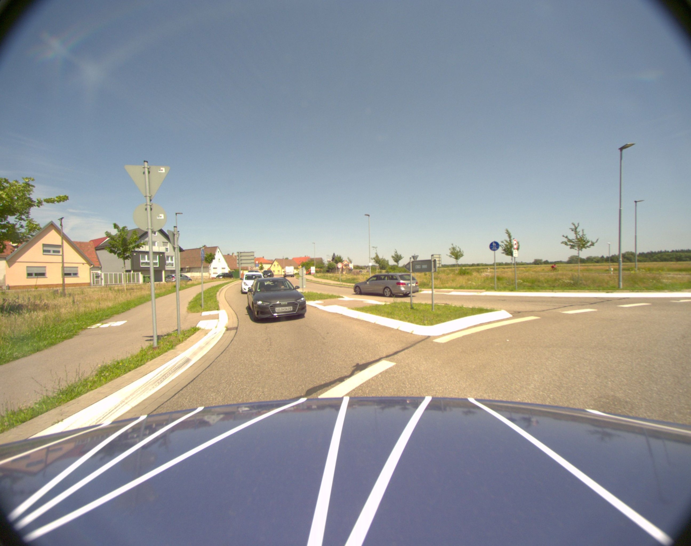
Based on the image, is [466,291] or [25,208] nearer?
[25,208]

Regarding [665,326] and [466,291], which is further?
[466,291]

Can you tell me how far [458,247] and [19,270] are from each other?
64113mm

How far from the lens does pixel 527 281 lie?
18543mm

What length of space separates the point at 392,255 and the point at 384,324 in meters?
60.8

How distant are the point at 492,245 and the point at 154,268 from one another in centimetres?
5309

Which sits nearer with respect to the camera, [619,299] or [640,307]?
[640,307]

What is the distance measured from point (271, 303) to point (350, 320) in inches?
106

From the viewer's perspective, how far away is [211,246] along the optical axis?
56.7 meters

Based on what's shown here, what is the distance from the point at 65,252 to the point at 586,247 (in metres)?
61.3

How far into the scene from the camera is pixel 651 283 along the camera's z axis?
613 inches

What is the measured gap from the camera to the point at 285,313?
7.98 m

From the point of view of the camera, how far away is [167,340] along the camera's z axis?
20.3 feet

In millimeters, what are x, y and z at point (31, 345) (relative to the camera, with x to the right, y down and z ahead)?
(-8318, 1837, 6408)

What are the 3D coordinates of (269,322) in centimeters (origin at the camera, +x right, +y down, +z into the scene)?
(-275, 166, 866)

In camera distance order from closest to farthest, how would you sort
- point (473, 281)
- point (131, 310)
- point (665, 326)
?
point (665, 326), point (131, 310), point (473, 281)

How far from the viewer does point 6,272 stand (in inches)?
1029

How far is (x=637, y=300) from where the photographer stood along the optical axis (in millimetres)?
10581

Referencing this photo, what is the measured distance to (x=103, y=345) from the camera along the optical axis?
6472 millimetres

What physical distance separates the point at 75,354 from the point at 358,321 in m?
7.22

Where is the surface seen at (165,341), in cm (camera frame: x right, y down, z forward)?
(-461, 166, 616)

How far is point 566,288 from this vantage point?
15.7 m

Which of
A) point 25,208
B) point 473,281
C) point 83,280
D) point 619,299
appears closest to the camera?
point 25,208
